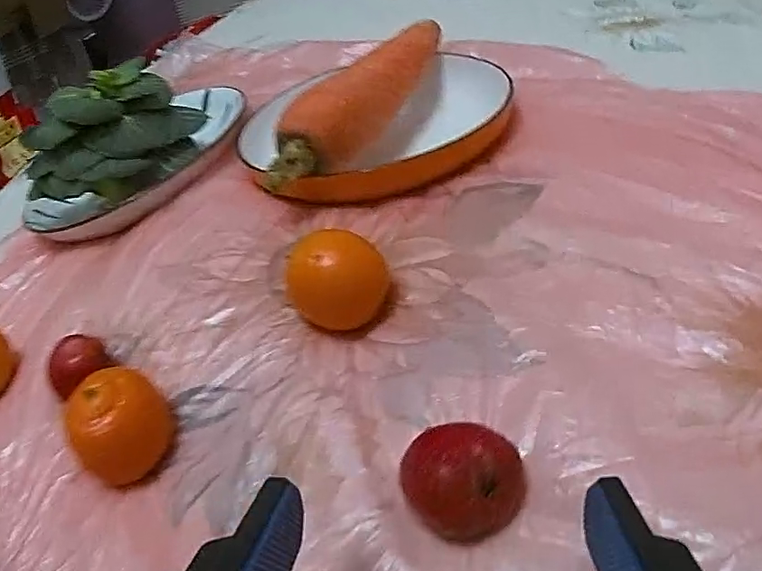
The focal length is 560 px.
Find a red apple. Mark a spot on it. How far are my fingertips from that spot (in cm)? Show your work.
Where the fingertips would meet: at (448, 494), depth: about 12.9 cm
Red apple: at (462, 482), depth: about 14.2 cm
Forward = object depth - fingertip depth = 14.2 - 12.9 = 1.3 cm
Right of the fingertips: about 0.4 cm
Down from the fingertips: about 0.0 cm
Straight-line distance = sqrt(forward^2 + right^2 + down^2) = sqrt(1.3^2 + 0.4^2 + 0.0^2) = 1.4 cm
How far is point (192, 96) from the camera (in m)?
0.404
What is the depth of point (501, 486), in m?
0.143
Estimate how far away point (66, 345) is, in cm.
19.9
